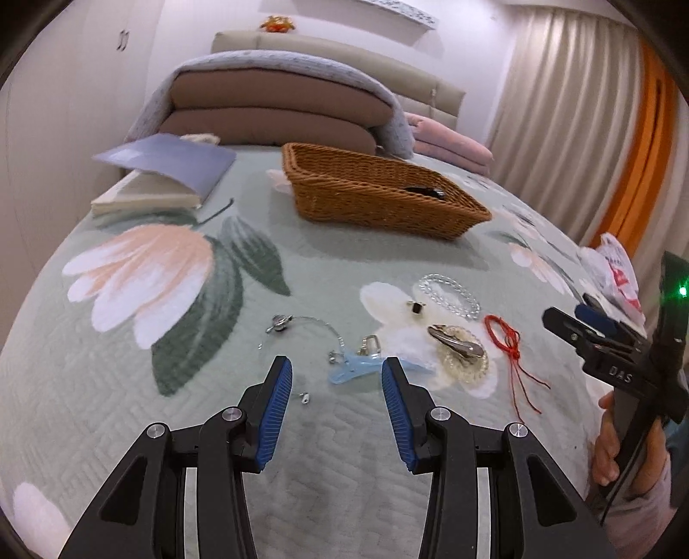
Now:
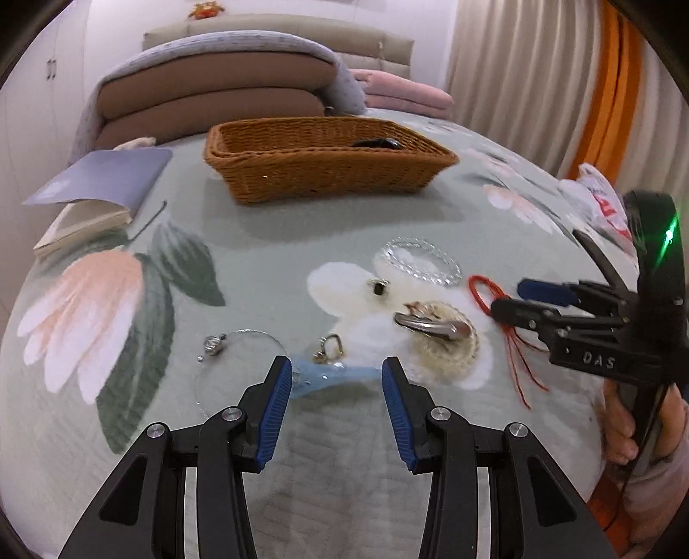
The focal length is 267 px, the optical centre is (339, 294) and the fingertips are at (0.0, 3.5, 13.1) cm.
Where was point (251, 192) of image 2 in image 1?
[316, 210]
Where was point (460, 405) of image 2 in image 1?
[468, 408]
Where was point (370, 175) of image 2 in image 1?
[416, 218]
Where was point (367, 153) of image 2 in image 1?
[420, 199]
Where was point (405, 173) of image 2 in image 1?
[445, 222]
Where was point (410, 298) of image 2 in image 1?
[438, 321]
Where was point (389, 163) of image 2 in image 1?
[435, 211]
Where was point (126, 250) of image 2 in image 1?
[195, 230]
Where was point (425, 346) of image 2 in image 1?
[446, 357]
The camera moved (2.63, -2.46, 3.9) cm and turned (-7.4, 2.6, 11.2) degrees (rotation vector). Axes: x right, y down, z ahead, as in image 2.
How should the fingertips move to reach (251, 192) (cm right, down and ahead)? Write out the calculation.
In image 1: (316, 210)
Lens distortion: too large to triangulate
Estimated depth ~ 24.1 cm
Right of the camera ~ -8.7 cm
Down from the camera ~ -10.1 cm
From the fingertips = (right, down, depth) - fingertips = (-8.7, -10.1, 24.1) - (0.0, 3.5, 13.1) = (-8.7, -13.6, 11.0) cm
Between the fingers? no
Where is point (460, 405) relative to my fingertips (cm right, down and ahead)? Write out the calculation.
In image 1: (468, 408)
Lens distortion: large, but it mostly cancels out here
Without the rotation = (468, 408) rotated by (7.4, -2.6, -11.2) degrees = (464, 343)
Shift in y = 343 - 405 = -62 px
Pixels from centre = 343 - 294 = 49 px
Depth = (focal length * move down - pixels from centre * move ahead) / shift = (267 * (-2.46) - 49 * 3.9) / (-62) = (-656.82 - 191.1) / (-62) = -847.92 / (-62) = 13.7 cm
Right of the camera ~ 7.2 cm
Down from the camera ~ 6.6 cm
From the fingertips = (right, down, depth) - fingertips = (7.2, 6.6, 13.7) - (0.0, 3.5, 13.1) = (7.2, 3.1, 0.6) cm
Between the fingers? no
